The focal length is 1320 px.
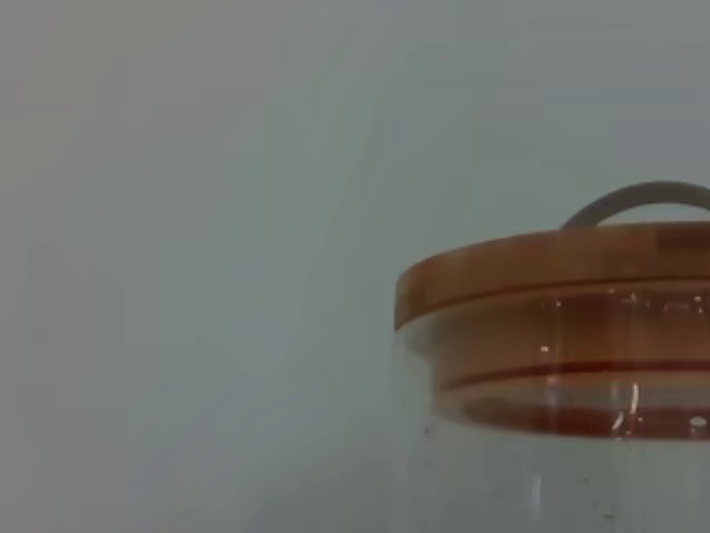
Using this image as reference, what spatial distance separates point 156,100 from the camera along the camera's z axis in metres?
0.456

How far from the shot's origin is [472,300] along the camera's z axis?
0.304 m

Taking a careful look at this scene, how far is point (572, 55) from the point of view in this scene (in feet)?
1.569

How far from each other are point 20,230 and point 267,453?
0.360ft

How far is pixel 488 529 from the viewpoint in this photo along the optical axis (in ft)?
1.256

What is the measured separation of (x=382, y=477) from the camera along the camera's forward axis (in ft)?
1.423

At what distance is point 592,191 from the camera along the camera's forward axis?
468mm

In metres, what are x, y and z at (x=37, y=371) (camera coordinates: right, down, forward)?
(-0.103, 0.034, 0.430)

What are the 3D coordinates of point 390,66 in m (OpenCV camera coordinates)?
(0.013, -0.070, 0.469)

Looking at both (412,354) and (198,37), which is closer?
(412,354)

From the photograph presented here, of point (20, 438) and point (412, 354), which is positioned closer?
point (412, 354)

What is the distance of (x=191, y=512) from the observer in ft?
1.392

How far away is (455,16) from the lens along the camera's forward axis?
477 mm

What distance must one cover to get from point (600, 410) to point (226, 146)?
0.188m

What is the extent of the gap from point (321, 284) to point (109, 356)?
0.074 meters

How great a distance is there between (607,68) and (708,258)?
0.215 m

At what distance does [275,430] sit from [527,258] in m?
0.163

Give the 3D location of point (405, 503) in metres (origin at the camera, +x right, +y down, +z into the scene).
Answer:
(0.016, 0.077, 0.421)

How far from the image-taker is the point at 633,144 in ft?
1.555

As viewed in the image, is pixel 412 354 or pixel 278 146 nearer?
pixel 412 354

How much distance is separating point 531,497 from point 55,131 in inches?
8.03
